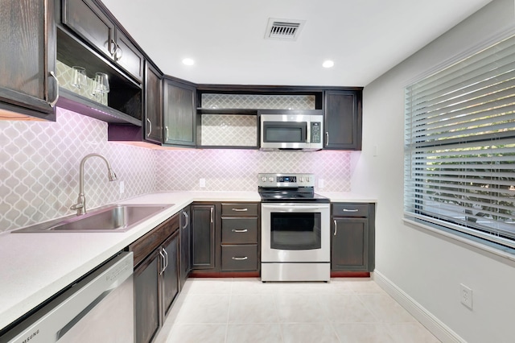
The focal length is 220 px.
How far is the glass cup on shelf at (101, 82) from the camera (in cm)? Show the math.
Edges: (101, 72), (101, 93)
True size ≈ 14.0 cm
Size in pixels = 93 − 72 = 21 px
Depth = focal length × true size ÷ size in pixels = 220 × 14.0 ÷ 21 = 146.7 cm
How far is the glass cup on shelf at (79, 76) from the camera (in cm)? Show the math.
Edges: (79, 66), (79, 89)
True size ≈ 14.0 cm
Size in pixels = 89 − 66 = 23 px
Depth = focal length × true size ÷ size in pixels = 220 × 14.0 ÷ 23 = 133.9 cm
